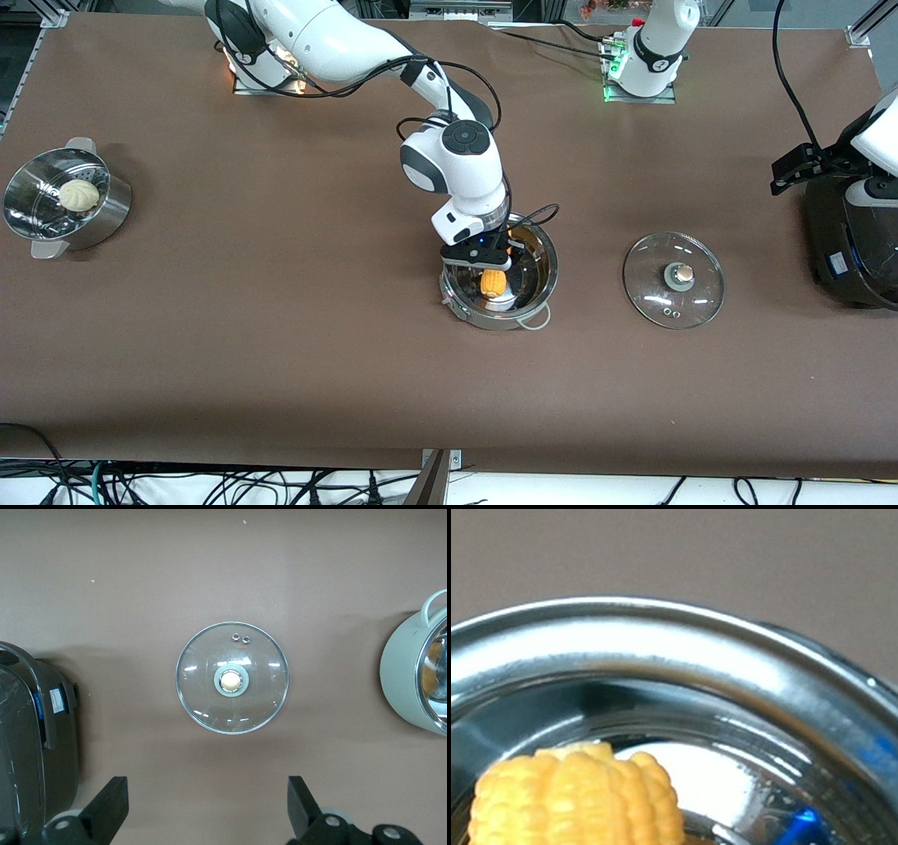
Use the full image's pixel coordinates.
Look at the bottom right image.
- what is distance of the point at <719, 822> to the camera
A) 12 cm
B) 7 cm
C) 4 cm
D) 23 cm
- D
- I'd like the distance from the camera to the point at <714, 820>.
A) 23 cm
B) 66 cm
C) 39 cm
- A
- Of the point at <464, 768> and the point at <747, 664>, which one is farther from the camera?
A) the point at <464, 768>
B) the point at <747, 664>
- A
